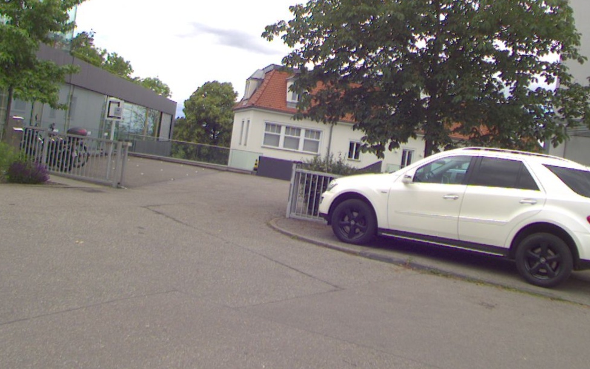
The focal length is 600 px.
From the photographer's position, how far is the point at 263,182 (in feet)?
86.7

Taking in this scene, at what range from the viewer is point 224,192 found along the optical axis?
59.1 feet

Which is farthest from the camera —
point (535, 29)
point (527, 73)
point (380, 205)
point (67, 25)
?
point (67, 25)

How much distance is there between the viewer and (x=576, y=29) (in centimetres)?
1031

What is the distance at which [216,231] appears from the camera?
9829 millimetres

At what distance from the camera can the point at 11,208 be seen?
8.78 m

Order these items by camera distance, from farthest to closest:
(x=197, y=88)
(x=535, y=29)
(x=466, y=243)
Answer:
(x=197, y=88)
(x=535, y=29)
(x=466, y=243)

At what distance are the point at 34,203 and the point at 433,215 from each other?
633 centimetres

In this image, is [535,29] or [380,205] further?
[535,29]

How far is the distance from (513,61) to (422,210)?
5316 millimetres

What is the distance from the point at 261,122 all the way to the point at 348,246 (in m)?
30.4

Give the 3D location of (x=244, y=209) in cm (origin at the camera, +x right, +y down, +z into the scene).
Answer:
(-117, 55, 1383)

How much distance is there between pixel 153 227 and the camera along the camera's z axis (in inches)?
366

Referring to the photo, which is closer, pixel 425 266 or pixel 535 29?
pixel 425 266

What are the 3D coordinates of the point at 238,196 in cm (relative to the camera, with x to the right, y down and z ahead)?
(-165, 31, 1735)

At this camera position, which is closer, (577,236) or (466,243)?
(577,236)

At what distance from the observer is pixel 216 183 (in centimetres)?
2163

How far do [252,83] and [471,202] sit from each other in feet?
113

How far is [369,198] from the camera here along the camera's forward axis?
973cm

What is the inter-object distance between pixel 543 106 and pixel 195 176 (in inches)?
587

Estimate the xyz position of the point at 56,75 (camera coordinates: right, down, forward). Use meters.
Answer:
(-5.18, -2.27, 12.66)

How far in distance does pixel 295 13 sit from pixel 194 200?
5000 millimetres

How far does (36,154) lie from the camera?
15232 mm
